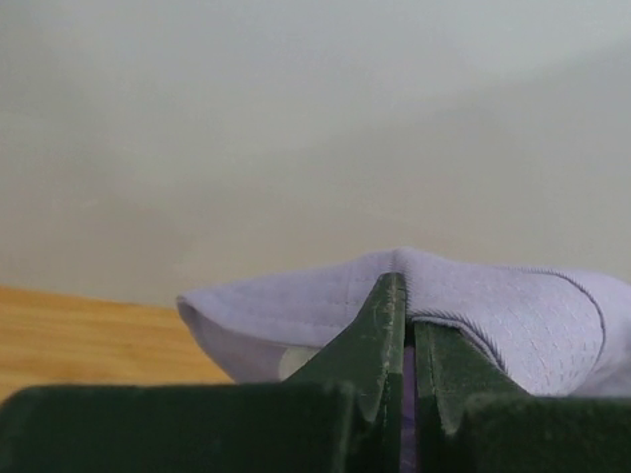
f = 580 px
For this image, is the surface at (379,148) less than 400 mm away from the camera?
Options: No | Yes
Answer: No
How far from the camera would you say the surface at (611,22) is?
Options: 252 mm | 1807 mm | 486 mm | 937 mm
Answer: 486 mm
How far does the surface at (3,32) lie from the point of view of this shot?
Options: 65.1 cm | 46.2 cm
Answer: 46.2 cm
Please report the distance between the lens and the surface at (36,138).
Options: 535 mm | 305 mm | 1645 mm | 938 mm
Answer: 535 mm
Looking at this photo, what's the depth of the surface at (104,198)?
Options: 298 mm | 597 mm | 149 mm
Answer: 597 mm
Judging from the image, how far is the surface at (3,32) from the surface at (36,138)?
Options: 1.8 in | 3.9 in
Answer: 3.9 in
